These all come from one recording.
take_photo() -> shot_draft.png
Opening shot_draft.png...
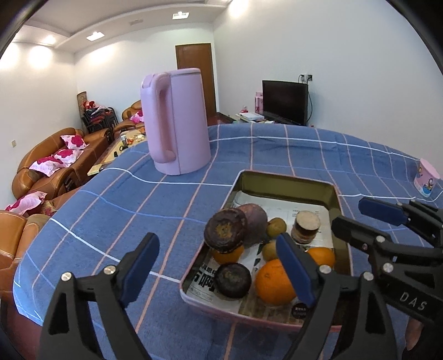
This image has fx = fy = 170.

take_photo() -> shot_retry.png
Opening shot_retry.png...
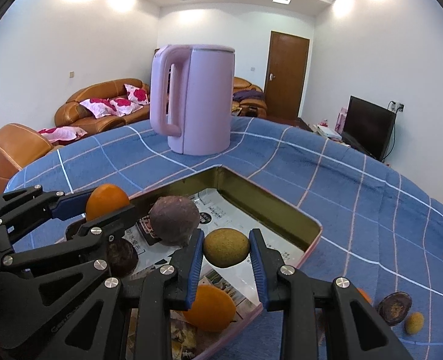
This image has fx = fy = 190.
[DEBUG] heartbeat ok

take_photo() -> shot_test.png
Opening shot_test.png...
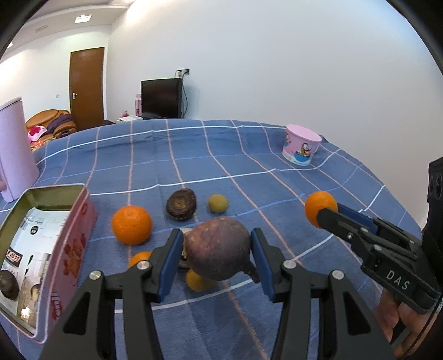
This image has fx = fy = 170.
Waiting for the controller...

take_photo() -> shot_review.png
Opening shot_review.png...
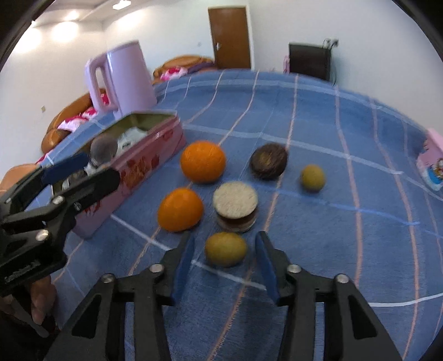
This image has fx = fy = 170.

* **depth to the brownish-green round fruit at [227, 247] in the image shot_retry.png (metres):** 0.102
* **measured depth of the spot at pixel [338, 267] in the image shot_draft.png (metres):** 0.132
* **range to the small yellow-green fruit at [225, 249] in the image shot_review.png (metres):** 0.108
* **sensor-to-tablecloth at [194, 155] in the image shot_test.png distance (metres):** 0.367
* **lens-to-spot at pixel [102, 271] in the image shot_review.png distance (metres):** 0.117
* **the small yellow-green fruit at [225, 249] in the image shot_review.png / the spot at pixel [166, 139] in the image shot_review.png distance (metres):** 0.158
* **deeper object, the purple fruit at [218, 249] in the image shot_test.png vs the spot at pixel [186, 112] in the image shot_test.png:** spot at pixel [186, 112] in the image shot_test.png
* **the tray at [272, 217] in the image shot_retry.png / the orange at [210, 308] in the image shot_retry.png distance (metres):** 0.125
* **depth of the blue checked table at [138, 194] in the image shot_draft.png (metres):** 0.295
